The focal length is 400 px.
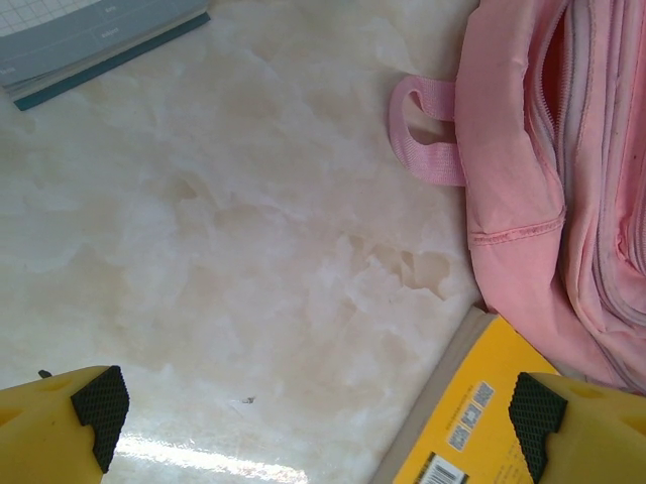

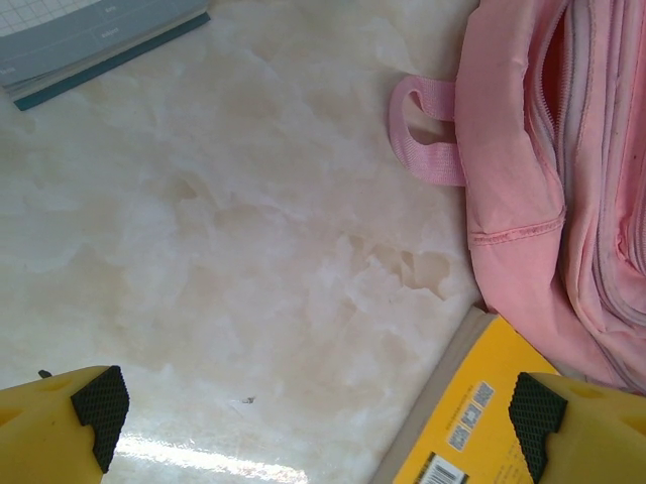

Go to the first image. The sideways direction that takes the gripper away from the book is right.
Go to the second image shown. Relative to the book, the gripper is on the right.
